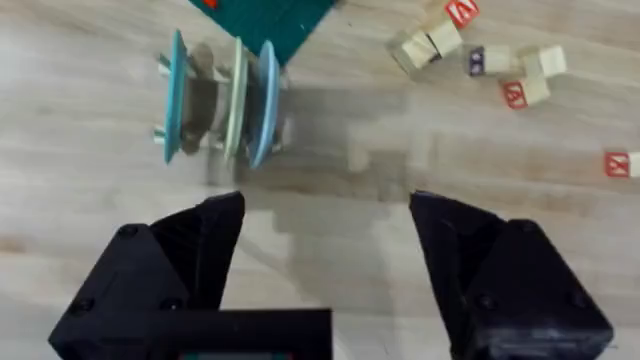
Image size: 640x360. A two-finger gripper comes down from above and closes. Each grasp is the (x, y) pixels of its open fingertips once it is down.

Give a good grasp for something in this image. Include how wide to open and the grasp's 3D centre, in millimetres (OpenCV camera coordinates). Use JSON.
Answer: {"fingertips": [[481, 84], [488, 44]], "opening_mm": 46, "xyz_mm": [185, -127, 421]}

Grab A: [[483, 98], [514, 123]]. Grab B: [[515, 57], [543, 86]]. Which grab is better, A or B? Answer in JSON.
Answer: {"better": "B", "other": "misses"}

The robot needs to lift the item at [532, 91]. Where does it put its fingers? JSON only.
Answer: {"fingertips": [[523, 112], [537, 45]]}

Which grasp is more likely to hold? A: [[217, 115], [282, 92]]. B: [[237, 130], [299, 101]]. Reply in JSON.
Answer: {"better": "B", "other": "blocked"}

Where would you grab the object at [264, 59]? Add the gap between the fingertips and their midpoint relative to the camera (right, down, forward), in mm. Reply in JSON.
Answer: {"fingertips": [[250, 107], [289, 112]], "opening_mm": 32, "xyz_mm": [-45, -54, 305]}

